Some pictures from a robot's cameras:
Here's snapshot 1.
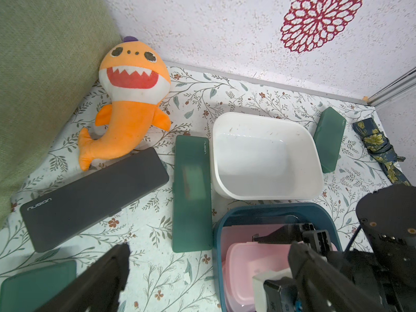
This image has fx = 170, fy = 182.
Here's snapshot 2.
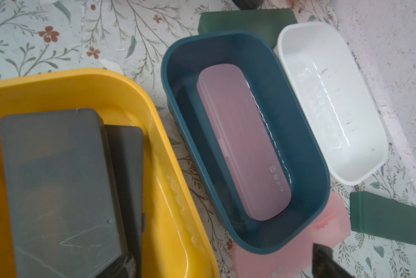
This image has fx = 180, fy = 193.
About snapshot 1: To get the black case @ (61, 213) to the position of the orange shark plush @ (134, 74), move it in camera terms 0.089 metres right, 0.198 metres up and 0.032 metres forward.
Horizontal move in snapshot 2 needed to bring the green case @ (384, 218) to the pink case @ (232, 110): left.
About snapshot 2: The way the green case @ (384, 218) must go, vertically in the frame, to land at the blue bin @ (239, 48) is up.
